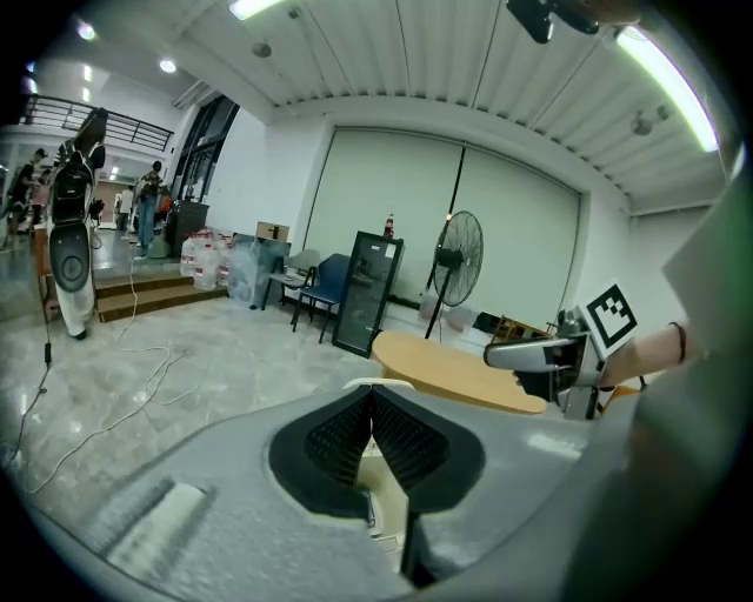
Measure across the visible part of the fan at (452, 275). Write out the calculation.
True size ≈ 38.4 cm
Edges: (431, 271), (475, 281)
Size in the image = √((475 − 431)² + (281 − 271)²) = 45 px
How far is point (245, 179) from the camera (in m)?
2.142
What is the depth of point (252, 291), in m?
1.754
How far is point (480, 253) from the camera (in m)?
1.319
